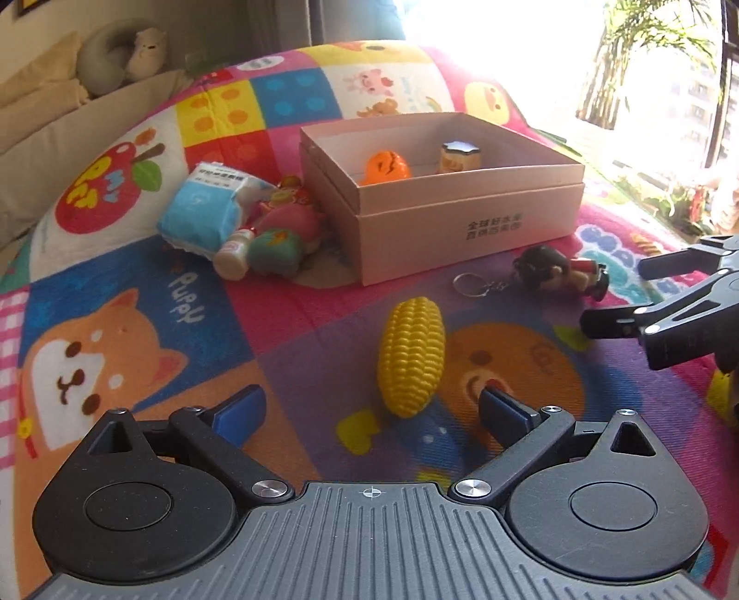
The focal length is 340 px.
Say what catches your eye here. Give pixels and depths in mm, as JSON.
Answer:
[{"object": "yellow toy corn", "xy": [411, 356], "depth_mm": 149}, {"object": "small bottle", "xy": [233, 254], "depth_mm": 227}, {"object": "play mat", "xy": [287, 323], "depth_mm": 208}, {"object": "blue packet", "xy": [203, 208], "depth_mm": 250}]

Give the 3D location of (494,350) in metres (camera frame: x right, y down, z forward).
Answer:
(0.070, 0.025, 0.184)

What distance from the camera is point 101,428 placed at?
7.2 centimetres

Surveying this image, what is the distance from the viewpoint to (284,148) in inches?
14.17

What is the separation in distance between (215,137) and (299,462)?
351 millimetres

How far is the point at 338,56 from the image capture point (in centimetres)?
41.9

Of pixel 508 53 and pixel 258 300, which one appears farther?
pixel 508 53

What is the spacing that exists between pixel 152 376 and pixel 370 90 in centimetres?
43.8

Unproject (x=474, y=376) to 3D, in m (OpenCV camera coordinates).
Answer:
(0.054, 0.037, 0.171)

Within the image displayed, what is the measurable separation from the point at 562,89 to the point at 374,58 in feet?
5.587

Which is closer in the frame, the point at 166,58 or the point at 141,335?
the point at 141,335

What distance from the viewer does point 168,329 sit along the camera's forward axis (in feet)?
0.683

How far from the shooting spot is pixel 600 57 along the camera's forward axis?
1.069 metres

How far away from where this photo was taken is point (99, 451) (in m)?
0.066

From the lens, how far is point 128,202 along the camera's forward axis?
279 millimetres

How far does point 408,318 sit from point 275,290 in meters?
0.110

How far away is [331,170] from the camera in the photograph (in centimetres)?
23.2

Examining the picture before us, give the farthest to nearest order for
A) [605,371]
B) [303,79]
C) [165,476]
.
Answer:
1. [303,79]
2. [605,371]
3. [165,476]
